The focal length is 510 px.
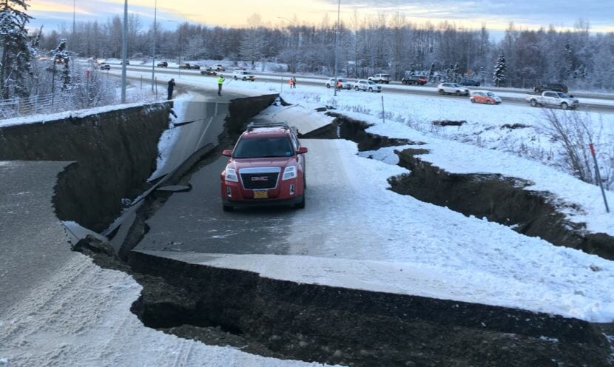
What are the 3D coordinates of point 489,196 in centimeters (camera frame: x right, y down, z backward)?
(542, 39, -1512)

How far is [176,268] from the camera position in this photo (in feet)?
25.2

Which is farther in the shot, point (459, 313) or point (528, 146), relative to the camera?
point (528, 146)

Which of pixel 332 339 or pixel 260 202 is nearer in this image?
pixel 332 339

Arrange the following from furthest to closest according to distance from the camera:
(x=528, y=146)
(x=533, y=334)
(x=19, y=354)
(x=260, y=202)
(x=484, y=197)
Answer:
(x=528, y=146), (x=484, y=197), (x=260, y=202), (x=533, y=334), (x=19, y=354)

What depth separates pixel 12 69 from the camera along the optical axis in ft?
131

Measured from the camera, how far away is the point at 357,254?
8.41 m

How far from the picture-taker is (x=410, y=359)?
502 centimetres

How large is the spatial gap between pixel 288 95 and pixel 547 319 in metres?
45.8

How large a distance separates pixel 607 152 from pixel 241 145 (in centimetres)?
1710

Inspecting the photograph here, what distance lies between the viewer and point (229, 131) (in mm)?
30234

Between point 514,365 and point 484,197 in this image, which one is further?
point 484,197

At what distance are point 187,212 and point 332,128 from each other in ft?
61.1

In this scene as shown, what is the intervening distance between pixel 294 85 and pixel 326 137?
35260 millimetres

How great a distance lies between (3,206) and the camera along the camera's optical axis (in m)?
8.25

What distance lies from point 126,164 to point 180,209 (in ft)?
14.1

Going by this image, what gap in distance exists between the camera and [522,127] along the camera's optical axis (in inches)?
1240

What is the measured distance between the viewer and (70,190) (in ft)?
33.8

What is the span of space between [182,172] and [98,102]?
54.1 feet

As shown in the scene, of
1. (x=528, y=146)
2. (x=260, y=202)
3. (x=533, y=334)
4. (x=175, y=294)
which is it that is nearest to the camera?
(x=533, y=334)

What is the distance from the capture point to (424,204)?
12977 mm

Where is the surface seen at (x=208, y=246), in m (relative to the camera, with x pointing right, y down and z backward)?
(-1.75, 1.11, -9.07)

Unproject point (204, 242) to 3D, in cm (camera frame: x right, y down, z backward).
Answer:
(-188, 108, -934)
